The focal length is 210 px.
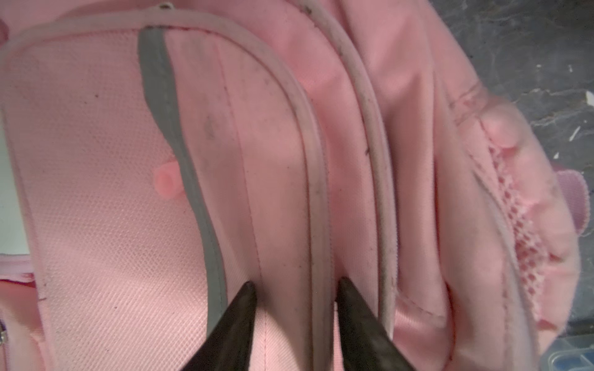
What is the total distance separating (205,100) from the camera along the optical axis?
0.264 feet

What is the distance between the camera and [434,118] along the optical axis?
0.078 metres

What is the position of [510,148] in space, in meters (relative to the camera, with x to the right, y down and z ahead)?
(0.081, -0.010, 0.079)

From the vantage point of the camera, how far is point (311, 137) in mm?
77

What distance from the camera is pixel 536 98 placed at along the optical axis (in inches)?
4.48

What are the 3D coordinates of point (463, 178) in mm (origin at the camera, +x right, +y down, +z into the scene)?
(61, 1, 76)

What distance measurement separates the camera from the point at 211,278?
0.094 metres

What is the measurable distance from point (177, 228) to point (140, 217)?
0.017 metres

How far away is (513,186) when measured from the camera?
0.078 m

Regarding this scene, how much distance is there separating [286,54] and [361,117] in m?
0.036

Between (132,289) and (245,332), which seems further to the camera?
(132,289)

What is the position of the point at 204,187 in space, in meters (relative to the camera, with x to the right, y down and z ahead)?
(-0.038, 0.004, 0.087)

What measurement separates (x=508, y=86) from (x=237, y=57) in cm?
14.5

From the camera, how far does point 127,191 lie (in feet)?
0.299

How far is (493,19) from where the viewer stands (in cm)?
11.2

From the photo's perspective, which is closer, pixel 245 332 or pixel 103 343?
pixel 245 332

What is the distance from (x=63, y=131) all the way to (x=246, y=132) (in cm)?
8.0

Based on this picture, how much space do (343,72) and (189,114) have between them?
0.061 m

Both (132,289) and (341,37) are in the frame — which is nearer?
(341,37)

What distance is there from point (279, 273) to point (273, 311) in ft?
0.054

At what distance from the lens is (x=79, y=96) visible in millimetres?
87
